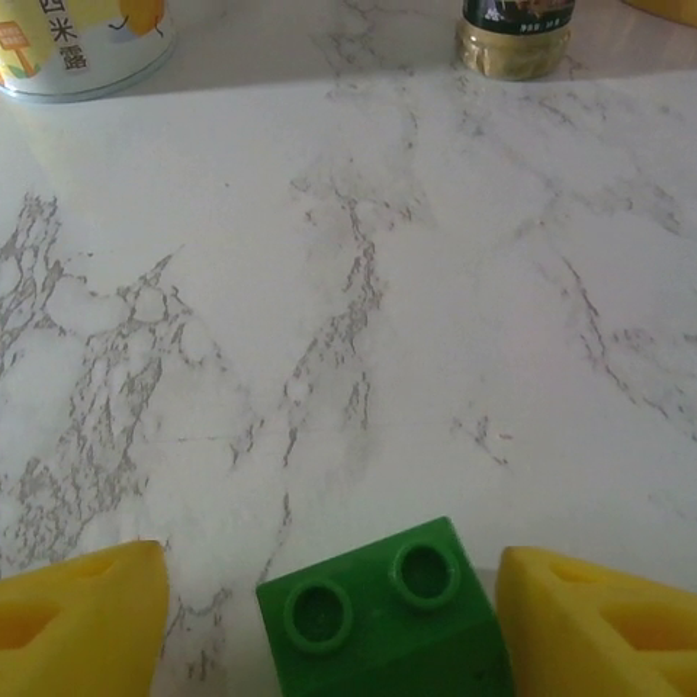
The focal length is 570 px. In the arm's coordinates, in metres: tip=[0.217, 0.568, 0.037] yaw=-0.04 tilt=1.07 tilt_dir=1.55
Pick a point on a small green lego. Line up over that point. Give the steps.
Small green lego: at (382, 617)
Going straight down, the gripper lands at: (332, 573)
Offset right in the image ≈ 0.007 m
Offset up in the image ≈ -0.010 m
Image right, in the arm's axes = (cos(yaw), sin(yaw)) = (cos(-0.04), sin(-0.04)) = (0.999, -0.040)
Image up, in the arm's axes = (-sin(yaw), cos(yaw)) = (0.040, 0.999)
Move = offset right × image right + offset up × image up = 0.007 × (0.999, -0.040) + (-0.010) × (0.040, 0.999) = (0.007, -0.010) m
Target = tip + move = (0.217, 0.568) + (0.007, -0.010) = (0.224, 0.558) m
Distance to move = √(0.007² + (-0.010)²) = 0.012 m
Lined up to begin with (within 0.02 m)? 0.012 < 0.02, so yes
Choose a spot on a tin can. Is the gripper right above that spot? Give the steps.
Tin can: at (63, 44)
Going straight down, the gripper lands at: (332, 573)
Offset right in the image ≈ -0.093 m
Offset up in the image ≈ 0.171 m
Image right, in the arm's axes = (cos(yaw), sin(yaw)) = (cos(-0.04), sin(-0.04)) = (0.999, -0.040)
Image up, in the arm's axes = (-sin(yaw), cos(yaw)) = (0.040, 0.999)
Move = offset right × image right + offset up × image up = -0.093 × (0.999, -0.040) + 0.171 × (0.040, 0.999) = (-0.086, 0.175) m
Target = tip + move = (0.217, 0.568) + (-0.086, 0.175) = (0.131, 0.743) m
Distance to move = √((-0.086)² + 0.175²) = 0.195 m
Lined up (within 0.02 m)? 0.195 ≥ 0.02, so no
